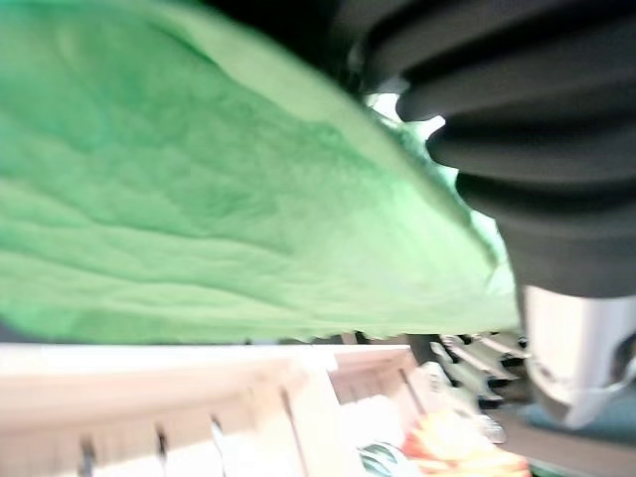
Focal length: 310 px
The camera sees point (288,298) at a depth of 178mm.
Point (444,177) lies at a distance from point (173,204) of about 81mm.
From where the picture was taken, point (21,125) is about 67mm away.
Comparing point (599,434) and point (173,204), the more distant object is point (599,434).
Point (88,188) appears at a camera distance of 80mm.
